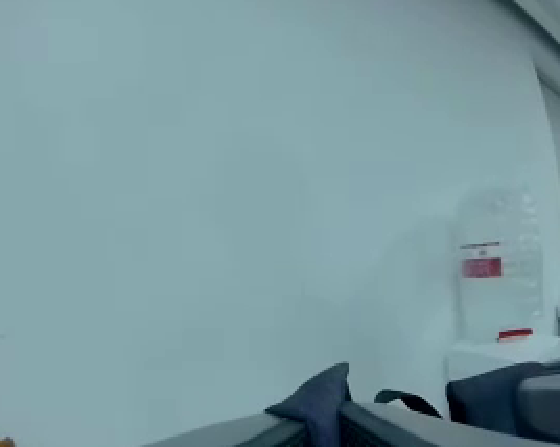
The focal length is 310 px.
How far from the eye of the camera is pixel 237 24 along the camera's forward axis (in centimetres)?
82.9

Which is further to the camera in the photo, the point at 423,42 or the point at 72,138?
the point at 423,42

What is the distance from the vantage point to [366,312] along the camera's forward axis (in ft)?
2.731

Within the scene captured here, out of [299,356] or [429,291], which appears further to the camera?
[429,291]

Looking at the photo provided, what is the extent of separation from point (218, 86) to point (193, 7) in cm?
26.3

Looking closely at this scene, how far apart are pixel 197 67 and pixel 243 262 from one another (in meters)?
0.501

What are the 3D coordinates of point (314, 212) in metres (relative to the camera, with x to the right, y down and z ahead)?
(0.089, -0.031, 0.823)

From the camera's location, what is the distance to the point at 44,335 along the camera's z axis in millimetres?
548

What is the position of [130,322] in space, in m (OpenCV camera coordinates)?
(-0.315, 0.202, 0.617)

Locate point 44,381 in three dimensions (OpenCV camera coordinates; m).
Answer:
(-0.487, 0.308, 0.529)

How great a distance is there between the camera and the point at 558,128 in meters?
2.072

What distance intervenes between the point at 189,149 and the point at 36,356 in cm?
55.1

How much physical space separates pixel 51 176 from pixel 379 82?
0.974 m

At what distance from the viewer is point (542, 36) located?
185.1 centimetres

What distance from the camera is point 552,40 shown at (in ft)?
6.125

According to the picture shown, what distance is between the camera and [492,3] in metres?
1.569

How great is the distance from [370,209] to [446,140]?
0.488m

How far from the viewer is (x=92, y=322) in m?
0.589

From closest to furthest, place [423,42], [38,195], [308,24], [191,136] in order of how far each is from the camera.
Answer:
[38,195]
[191,136]
[308,24]
[423,42]

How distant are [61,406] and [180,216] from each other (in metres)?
0.479

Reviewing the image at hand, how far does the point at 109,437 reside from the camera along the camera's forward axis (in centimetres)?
55.1

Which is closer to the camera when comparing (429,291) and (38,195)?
(38,195)

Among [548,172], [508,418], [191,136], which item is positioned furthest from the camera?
[548,172]
